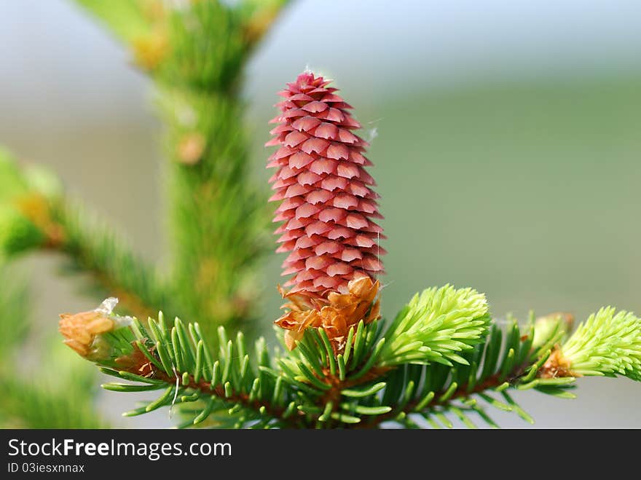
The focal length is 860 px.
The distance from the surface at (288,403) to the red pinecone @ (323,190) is 0.05 m.
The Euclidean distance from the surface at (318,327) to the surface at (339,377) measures 0.01 m.
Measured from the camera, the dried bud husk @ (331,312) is 0.17 m away.
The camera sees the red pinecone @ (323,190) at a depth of 0.17 m.
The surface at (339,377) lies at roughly 0.17 m from the camera.
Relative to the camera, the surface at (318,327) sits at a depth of 0.17 m.
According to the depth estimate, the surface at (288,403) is 0.18 m from the camera.
